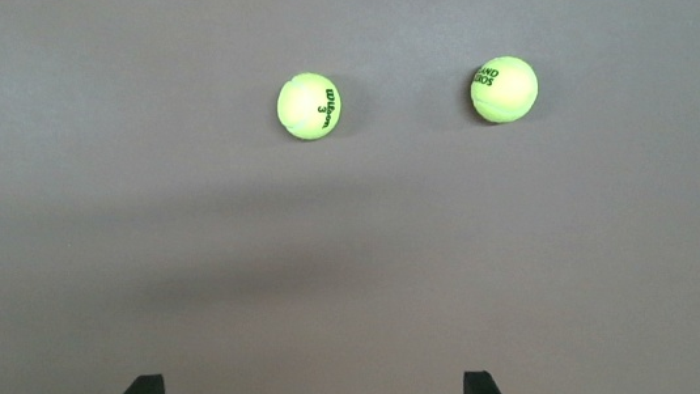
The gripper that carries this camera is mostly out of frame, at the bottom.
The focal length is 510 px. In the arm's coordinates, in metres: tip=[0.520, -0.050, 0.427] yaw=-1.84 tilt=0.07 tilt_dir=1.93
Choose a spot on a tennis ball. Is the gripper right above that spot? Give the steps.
Tennis ball: pixel (504, 89)
Where the gripper would land: (357, 189)
Offset right in the image ≈ 0.151 m
Offset up in the image ≈ 0.110 m
Image right, in the arm's axes = (cos(yaw), sin(yaw)) = (cos(-1.84), sin(-1.84)) = (-0.266, -0.964)
Image up, in the arm's axes = (-sin(yaw), cos(yaw)) = (0.964, -0.266)
Move = offset right × image right + offset up × image up = 0.151 × (-0.266, -0.964) + 0.110 × (0.964, -0.266) = (0.066, -0.175) m
New position = tip + move = (0.520, -0.050) + (0.066, -0.175) = (0.586, -0.225) m
Distance to move = √(0.066² + (-0.175)²) = 0.187 m
Lined up (within 0.02 m)? 0.187 ≥ 0.02, so no
